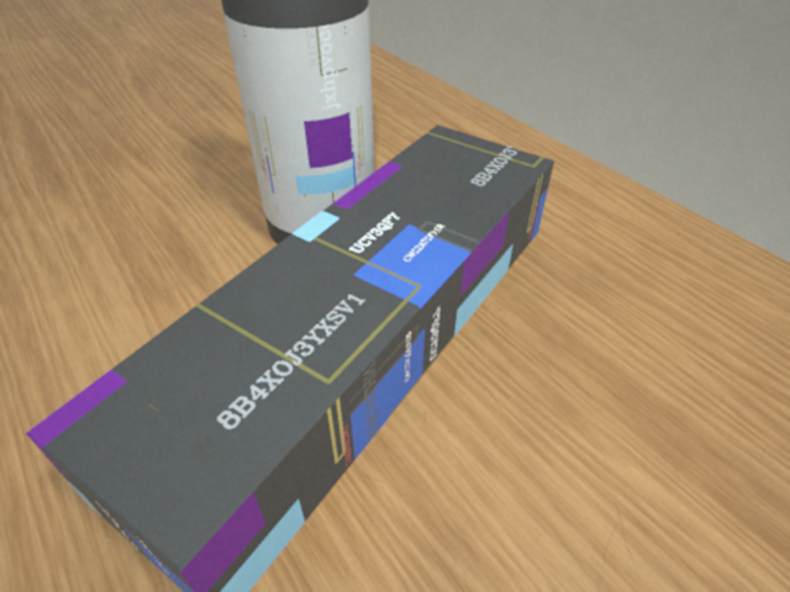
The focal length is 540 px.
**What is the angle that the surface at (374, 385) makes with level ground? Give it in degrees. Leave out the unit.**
90

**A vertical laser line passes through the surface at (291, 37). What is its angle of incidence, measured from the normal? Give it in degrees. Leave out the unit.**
90

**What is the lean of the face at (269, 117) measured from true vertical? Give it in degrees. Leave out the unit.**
0

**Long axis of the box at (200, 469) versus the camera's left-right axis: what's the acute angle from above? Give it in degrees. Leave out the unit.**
56

